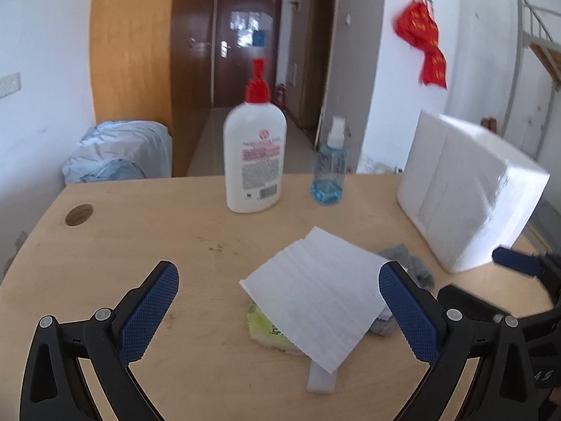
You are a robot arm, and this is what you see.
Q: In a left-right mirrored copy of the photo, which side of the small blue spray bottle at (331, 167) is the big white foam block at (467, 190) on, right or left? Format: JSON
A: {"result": "left"}
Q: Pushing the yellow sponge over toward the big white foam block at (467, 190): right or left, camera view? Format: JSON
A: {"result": "right"}
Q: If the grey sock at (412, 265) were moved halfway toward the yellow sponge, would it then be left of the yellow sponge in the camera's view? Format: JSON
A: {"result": "no"}
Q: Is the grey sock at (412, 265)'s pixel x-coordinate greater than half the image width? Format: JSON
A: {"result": "yes"}
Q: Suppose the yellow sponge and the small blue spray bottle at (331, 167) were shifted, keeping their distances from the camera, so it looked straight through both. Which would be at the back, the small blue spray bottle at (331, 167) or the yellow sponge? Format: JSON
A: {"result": "the small blue spray bottle"}
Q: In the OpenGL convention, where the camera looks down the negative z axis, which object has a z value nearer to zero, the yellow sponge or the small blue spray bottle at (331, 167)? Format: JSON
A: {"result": "the yellow sponge"}
